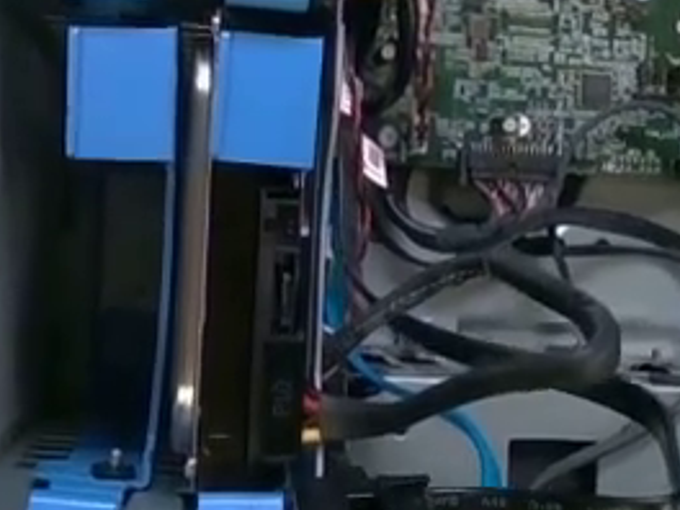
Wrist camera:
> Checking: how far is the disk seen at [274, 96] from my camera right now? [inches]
7.9in
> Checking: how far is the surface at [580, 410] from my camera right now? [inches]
10.7in
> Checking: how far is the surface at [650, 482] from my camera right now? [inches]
10.8in
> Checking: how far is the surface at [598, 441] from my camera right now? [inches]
10.6in
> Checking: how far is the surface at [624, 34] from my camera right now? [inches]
14.0in
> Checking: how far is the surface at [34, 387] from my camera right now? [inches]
11.3in
